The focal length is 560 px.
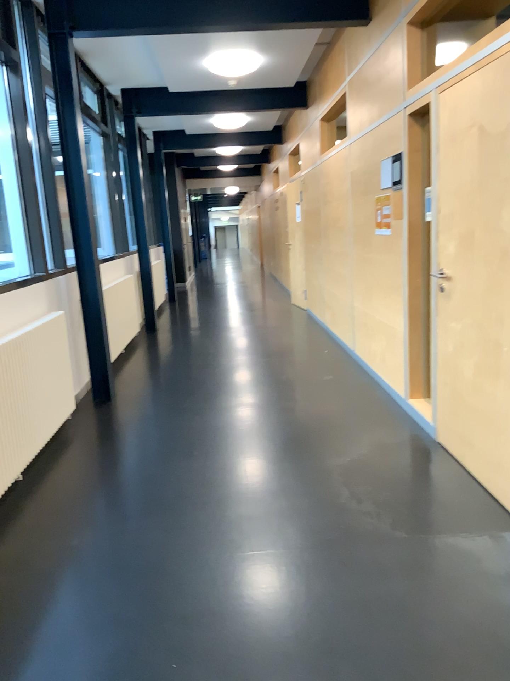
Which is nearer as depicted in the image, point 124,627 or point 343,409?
point 124,627

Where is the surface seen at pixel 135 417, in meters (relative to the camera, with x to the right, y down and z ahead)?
(-0.89, 0.63, 4.23)

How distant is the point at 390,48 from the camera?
3.74 m

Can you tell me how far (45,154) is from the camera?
428 cm

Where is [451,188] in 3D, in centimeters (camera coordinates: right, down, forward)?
(101, -73, 288)

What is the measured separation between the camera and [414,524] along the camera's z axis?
2.57 meters

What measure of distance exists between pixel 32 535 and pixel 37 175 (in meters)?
2.71

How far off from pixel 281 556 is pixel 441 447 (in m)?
1.43

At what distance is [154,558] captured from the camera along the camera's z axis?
7.94ft

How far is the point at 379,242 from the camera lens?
4.32 metres

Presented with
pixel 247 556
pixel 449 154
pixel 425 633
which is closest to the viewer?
pixel 425 633

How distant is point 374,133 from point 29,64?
99.3 inches

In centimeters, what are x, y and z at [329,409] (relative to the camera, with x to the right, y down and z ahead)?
(55, 56, 415)

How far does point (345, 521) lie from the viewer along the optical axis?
2.63 metres

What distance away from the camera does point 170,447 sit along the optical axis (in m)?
3.65

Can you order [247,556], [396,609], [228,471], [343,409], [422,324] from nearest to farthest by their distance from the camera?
1. [396,609]
2. [247,556]
3. [228,471]
4. [422,324]
5. [343,409]

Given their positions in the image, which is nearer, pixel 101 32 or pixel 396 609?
pixel 396 609

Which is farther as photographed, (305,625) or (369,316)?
(369,316)

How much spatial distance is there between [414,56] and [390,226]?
112cm

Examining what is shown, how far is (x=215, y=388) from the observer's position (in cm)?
482

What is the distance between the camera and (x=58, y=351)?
13.1 feet

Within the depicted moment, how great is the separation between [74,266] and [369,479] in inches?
116

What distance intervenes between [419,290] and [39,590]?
282 cm
